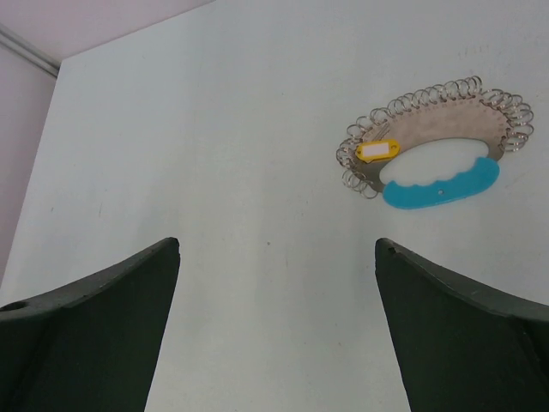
Would a 5.2 inches advance of the TCP along its approach vector fall short of the point at [367, 152]? Yes or no? yes
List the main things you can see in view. Curved tool with wire loops, yellow tag, pale surface, two dark gripper fingers
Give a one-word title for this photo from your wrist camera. Tabletop
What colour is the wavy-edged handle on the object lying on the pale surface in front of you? Bright blue
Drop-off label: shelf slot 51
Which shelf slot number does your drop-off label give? Slot 51
